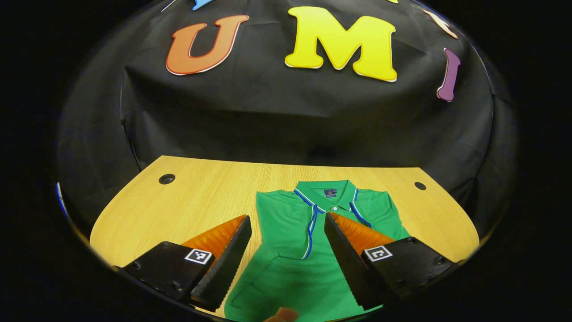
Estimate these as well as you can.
distance camera the spot at (196, 203)
Reply in plain English.
About 11.4 inches from the camera.

The spot at (212, 256) nearer to the lens than the spot at (241, 144)?
yes

Based on this photo, what's the distance between the spot at (335, 153) and the spot at (241, 144)? Reply in plain English.
That's roughly 11.4 inches.

